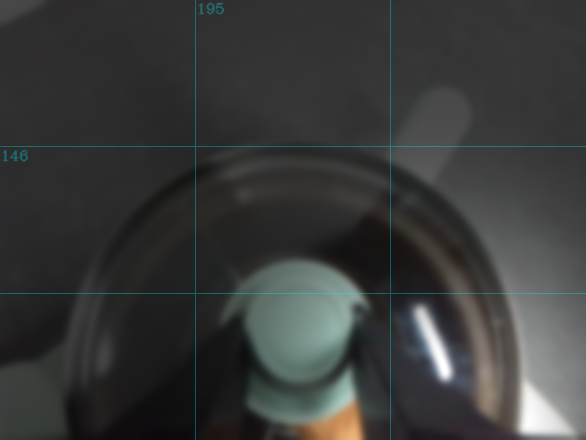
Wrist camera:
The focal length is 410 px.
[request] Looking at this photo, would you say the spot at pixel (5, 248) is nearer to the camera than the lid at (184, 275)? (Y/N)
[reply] N
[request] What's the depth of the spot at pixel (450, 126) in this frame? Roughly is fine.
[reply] ~214 mm
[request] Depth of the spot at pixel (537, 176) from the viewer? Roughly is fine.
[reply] ~341 mm
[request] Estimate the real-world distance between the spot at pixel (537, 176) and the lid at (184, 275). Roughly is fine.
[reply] ~299 mm
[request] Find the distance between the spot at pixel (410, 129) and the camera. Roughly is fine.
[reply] ~215 mm
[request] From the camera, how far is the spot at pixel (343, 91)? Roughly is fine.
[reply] ~366 mm
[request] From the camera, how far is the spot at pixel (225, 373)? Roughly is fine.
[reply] ~90 mm
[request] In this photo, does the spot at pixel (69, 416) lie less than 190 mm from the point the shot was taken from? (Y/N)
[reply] Y
